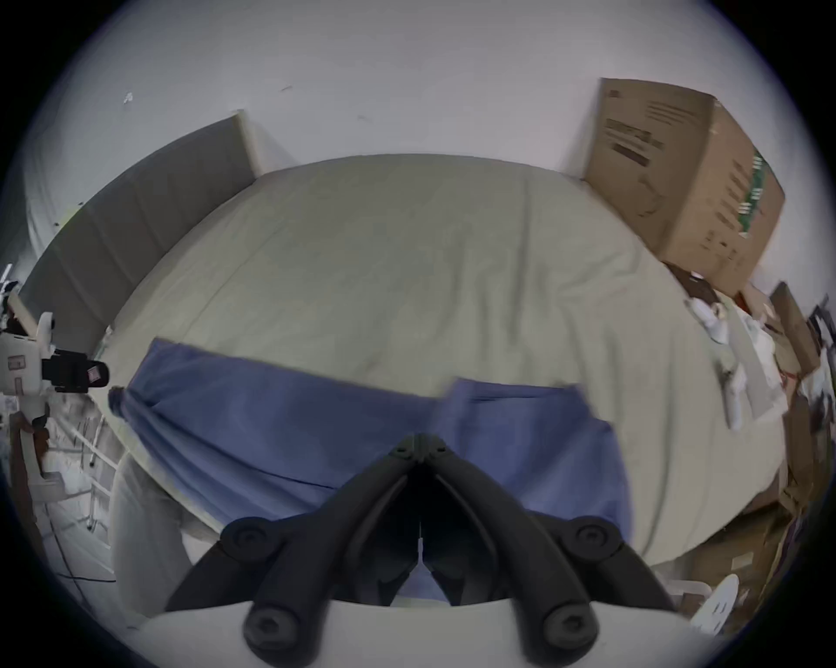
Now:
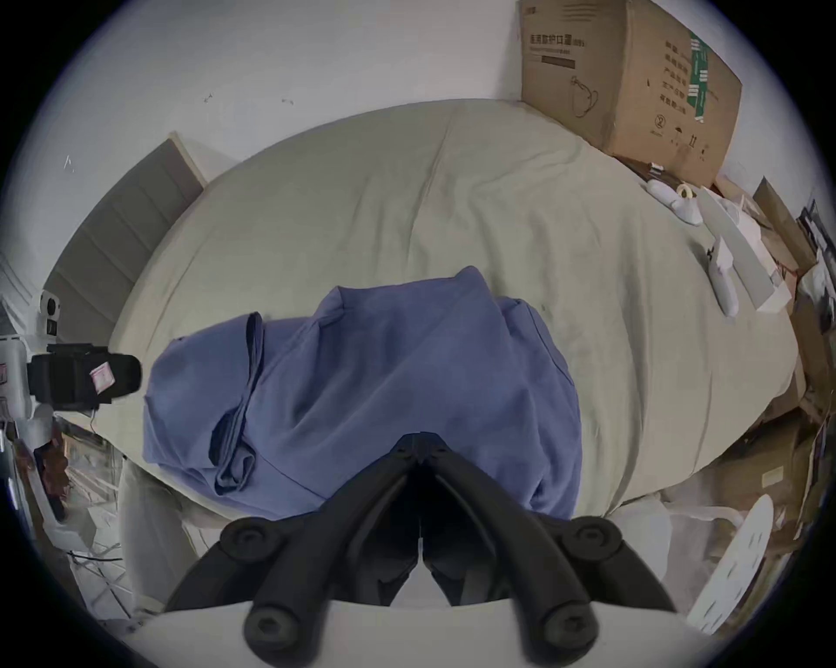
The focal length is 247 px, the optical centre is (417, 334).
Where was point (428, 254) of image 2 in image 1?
[531, 356]
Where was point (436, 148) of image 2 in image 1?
[522, 228]
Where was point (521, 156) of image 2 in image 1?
[595, 258]
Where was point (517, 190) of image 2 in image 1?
[597, 299]
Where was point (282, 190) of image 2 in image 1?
[360, 219]
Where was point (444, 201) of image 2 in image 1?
[539, 298]
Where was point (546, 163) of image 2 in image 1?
[615, 270]
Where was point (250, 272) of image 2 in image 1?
[328, 309]
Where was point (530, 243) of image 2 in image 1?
[608, 361]
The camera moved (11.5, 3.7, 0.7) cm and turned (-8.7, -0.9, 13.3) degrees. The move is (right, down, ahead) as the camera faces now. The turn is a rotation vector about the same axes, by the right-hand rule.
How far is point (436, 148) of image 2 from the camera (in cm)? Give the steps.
Same point in image 1: (522, 228)
Lens distortion: too large to triangulate
Estimated depth ≈ 37.6 cm
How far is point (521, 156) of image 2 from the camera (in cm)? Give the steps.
Same point in image 1: (595, 258)
Lens distortion: too large to triangulate
Estimated depth ≈ 33.4 cm
